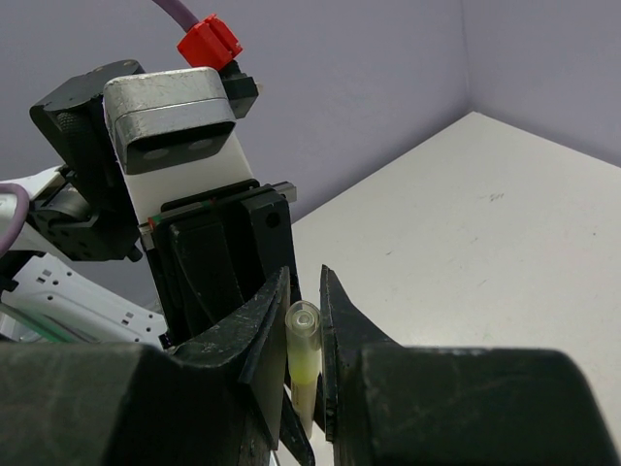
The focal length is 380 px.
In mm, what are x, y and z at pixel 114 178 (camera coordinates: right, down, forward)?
(-117, -30, 219)

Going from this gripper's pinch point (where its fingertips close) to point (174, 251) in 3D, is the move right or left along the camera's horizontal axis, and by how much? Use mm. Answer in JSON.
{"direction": "left", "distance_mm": 59}

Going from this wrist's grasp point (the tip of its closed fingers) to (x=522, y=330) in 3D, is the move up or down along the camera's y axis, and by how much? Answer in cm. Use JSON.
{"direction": "down", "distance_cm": 11.4}

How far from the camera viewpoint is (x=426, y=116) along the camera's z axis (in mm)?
870

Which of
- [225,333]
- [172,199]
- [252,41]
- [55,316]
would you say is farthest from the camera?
[252,41]

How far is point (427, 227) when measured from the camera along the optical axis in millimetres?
692

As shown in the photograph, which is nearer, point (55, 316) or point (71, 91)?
point (71, 91)

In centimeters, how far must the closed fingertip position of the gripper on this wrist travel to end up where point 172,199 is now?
7.6

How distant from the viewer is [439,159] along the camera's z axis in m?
0.810

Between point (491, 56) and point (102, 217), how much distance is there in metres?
0.795

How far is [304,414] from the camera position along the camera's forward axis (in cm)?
17.4

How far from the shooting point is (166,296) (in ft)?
0.644

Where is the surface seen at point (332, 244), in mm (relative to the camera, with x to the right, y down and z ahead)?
(28, 26, 751)

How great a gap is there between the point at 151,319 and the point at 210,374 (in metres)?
0.512

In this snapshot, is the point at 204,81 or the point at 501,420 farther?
the point at 204,81

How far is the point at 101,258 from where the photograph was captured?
11.01 inches

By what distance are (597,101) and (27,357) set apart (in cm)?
79.5

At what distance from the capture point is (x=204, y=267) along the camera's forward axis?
0.557 ft

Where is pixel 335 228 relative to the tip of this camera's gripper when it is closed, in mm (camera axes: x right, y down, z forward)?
(40, -23, 629)

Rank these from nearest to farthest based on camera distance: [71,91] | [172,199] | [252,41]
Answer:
[172,199] → [71,91] → [252,41]

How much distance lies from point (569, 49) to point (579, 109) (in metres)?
0.105

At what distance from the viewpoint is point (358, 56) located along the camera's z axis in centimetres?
73.2

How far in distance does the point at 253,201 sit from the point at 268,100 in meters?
0.568

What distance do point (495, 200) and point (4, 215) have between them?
680 mm

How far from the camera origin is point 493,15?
2.334 feet

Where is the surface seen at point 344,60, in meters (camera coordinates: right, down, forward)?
(0.051, -0.324, 0.724)
